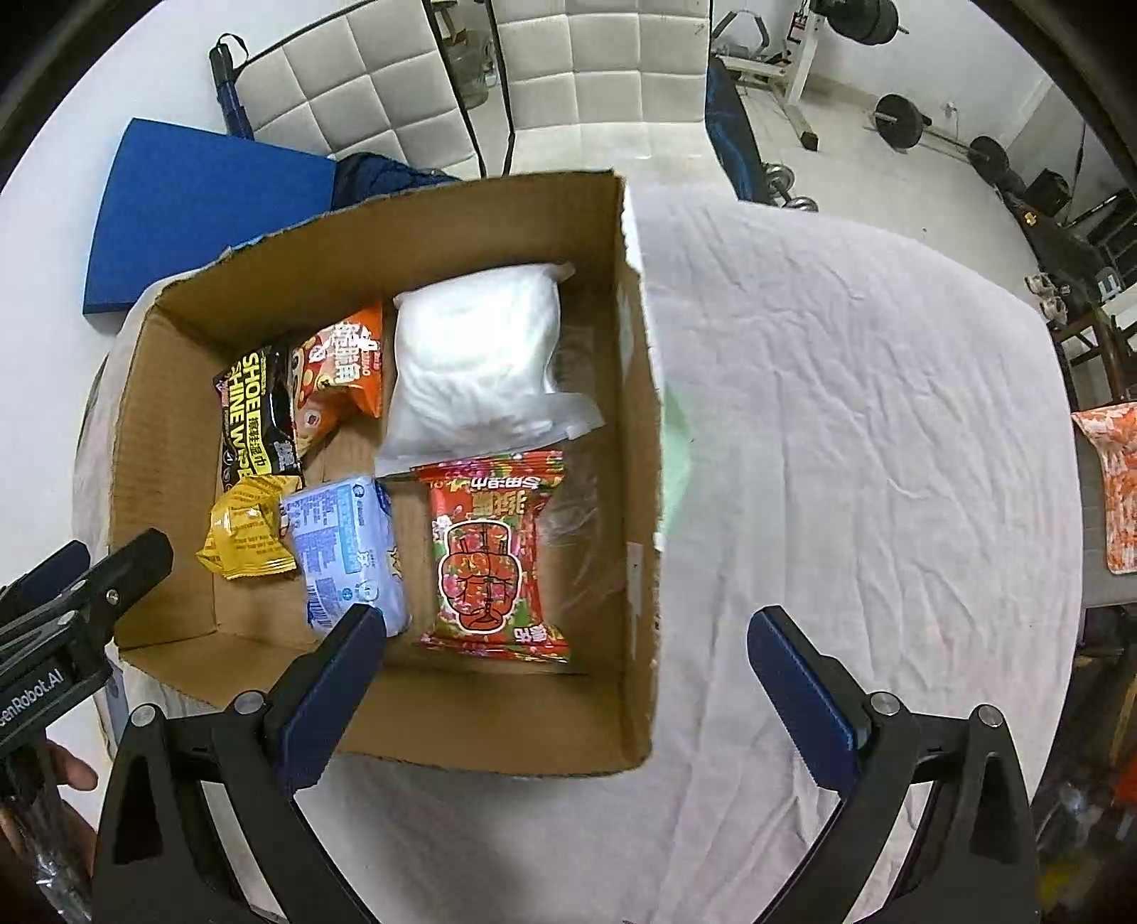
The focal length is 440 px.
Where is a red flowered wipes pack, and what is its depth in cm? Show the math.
Position in the image: (487, 505)
Edges: (488, 459), (494, 657)
Size in pixels = √((494 − 488)² + (657 − 459)²) = 198 px
Actual size ≈ 10.5 cm
Distance from the camera = focal length × actual size ÷ size in pixels = 440 × 10.5 ÷ 198 = 23.3 cm
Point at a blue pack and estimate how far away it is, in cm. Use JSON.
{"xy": [341, 527], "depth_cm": 22.5}
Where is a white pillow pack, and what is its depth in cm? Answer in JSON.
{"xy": [475, 341], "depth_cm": 20.5}
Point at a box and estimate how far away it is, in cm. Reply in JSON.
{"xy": [211, 637], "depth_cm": 24.5}
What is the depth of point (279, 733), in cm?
5.7
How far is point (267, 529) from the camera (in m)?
0.228
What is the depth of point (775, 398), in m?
0.252
